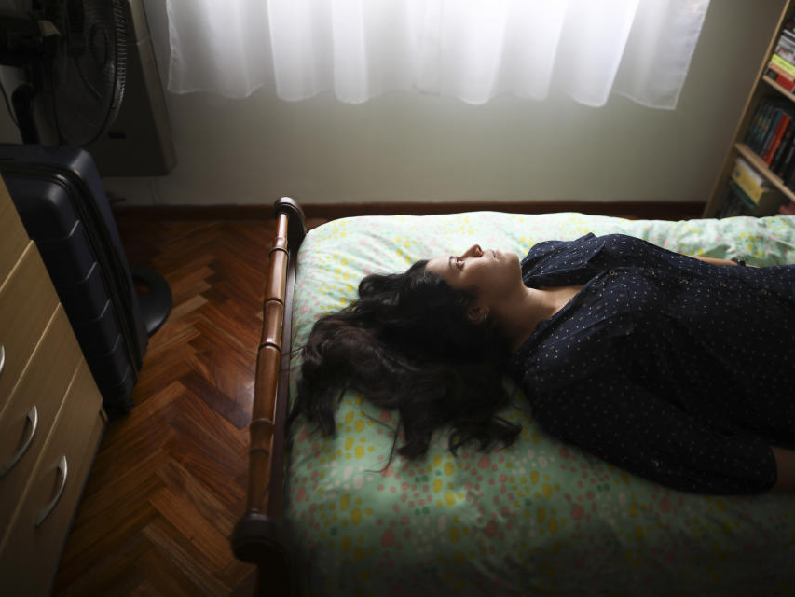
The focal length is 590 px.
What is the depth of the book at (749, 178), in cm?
234.0
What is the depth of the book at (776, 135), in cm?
220.5
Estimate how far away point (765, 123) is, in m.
2.27
